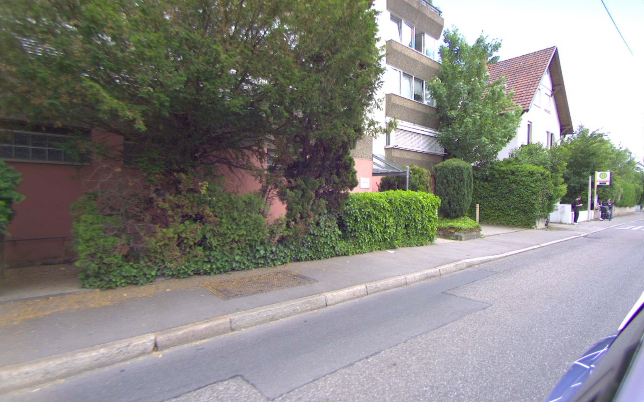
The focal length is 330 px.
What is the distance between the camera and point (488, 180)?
1849cm

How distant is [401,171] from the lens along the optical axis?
14079mm

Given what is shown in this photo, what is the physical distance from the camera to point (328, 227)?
7.42 metres

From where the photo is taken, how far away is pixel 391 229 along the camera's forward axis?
9.07 m

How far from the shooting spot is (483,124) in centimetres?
1747

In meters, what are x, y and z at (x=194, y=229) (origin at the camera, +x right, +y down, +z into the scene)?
(-2.00, 0.51, 5.41)

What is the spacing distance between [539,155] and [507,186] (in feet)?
8.84

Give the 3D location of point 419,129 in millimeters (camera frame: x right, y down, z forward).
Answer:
(5601, -3577, 18293)

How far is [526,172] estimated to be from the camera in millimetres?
16947

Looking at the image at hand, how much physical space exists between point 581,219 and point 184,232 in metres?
25.7

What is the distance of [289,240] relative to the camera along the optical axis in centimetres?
687

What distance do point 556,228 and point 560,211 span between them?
579cm

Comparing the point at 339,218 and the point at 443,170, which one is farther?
the point at 443,170

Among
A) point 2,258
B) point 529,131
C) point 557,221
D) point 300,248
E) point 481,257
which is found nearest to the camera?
point 2,258

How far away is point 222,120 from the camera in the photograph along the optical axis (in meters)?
4.38

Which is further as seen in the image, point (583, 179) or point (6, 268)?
point (583, 179)

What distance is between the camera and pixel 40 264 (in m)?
6.47

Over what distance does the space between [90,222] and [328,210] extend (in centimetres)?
478

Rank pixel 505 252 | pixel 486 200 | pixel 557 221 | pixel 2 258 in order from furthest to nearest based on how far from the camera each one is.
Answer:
pixel 557 221
pixel 486 200
pixel 505 252
pixel 2 258

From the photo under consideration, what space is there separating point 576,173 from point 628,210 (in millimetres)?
10385

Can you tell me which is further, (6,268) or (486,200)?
(486,200)

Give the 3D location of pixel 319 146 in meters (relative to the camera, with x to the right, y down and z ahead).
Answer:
(0.04, -1.06, 7.24)

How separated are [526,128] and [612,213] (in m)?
12.3
